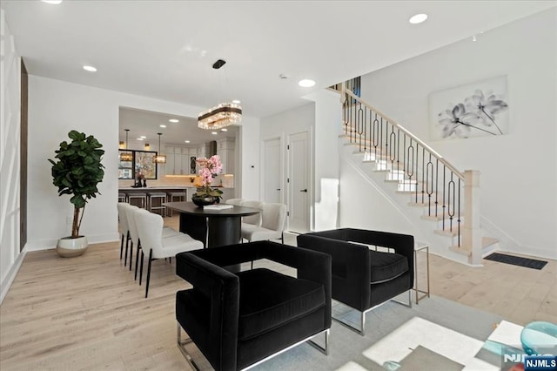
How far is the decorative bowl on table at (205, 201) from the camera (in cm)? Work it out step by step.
Endpoints: (192, 201), (219, 202)
True size ≈ 36.1 cm
Size in the image = √((219 − 192)² + (202 − 201)²) = 27 px
Focal length ≈ 270 px
Depth = focal length × true size / size in the image = 270 × 36.1 / 27 = 361.0 cm
